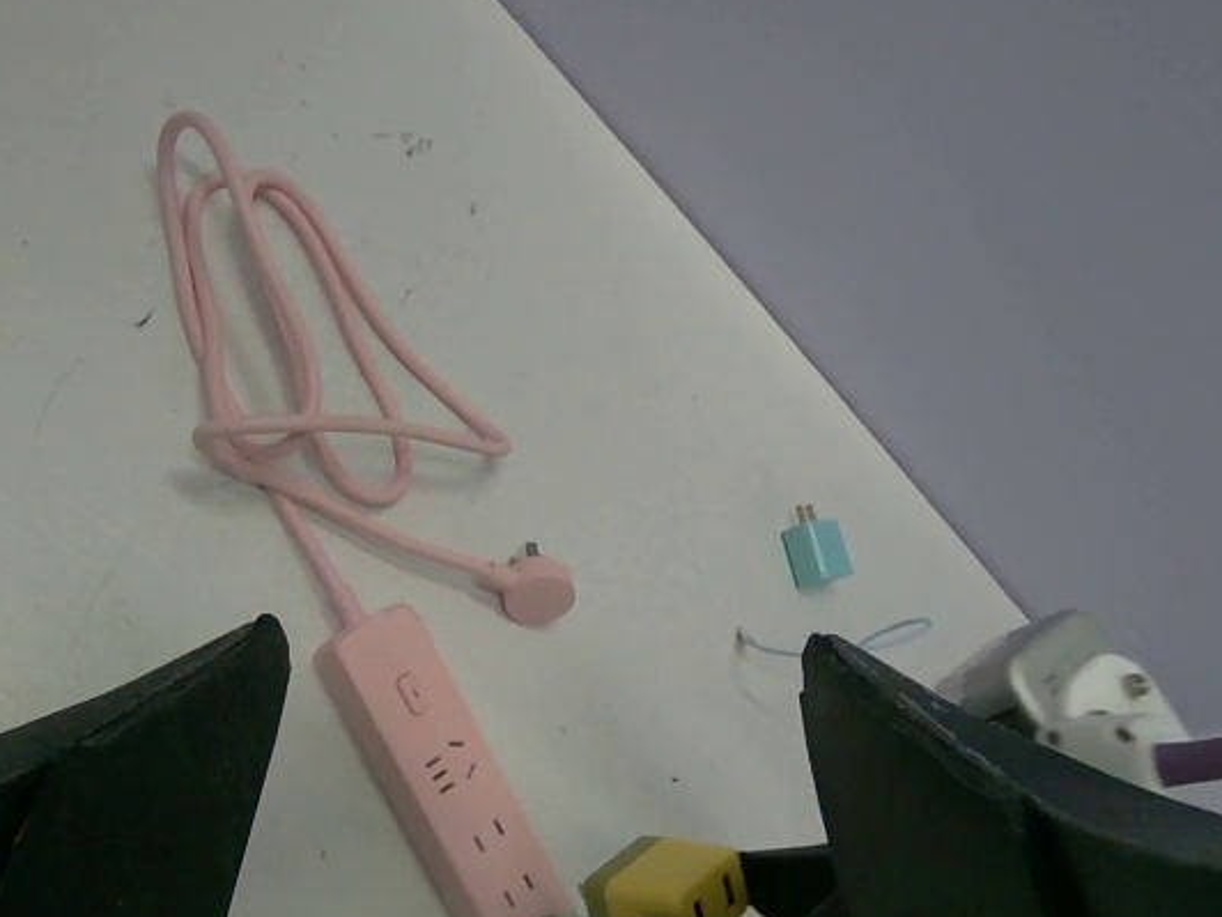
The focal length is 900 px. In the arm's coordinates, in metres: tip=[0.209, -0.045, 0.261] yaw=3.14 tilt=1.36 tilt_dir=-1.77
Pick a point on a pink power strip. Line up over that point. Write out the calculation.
Pink power strip: pixel (400, 699)
Going straight down, the gripper lands at: (103, 795)
Offset right in the image ~ 0.103 m
Offset up in the image ~ 0.047 m
Image right, in the arm's axes = (cos(yaw), sin(yaw)) = (cos(3.14), sin(3.14)) = (-1.000, 0.002)
Image up, in the arm's axes = (-sin(yaw), cos(yaw)) = (-0.002, -1.000)
Move = offset right * image right + offset up * image up = 0.103 * (-1.000, 0.002) + 0.047 * (-0.002, -1.000) = (-0.103, -0.047) m
New position = tip + move = (0.209, -0.045) + (-0.103, -0.047) = (0.106, -0.092) m
Distance to move = sqrt((-0.103)**2 + (-0.047)**2) = 0.113 m
Lined up before the move (within 0.02 m)? 0.113 >= 0.02, so no
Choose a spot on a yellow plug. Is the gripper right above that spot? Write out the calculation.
Yellow plug: pixel (660, 876)
Going straight down, the gripper lands at: (103, 795)
Offset right in the image ~ 0.149 m
Offset up in the image ~ -0.026 m
Image right, in the arm's axes = (cos(yaw), sin(yaw)) = (cos(3.14), sin(3.14)) = (-1.000, 0.002)
Image up, in the arm's axes = (-sin(yaw), cos(yaw)) = (-0.002, -1.000)
Move = offset right * image right + offset up * image up = 0.149 * (-1.000, 0.002) + (-0.026) * (-0.002, -1.000) = (-0.149, 0.026) m
New position = tip + move = (0.209, -0.045) + (-0.149, 0.026) = (0.060, -0.019) m
Distance to move = sqrt((-0.149)**2 + 0.026**2) = 0.151 m
Lined up (within 0.02 m)? 0.151 >= 0.02, so no
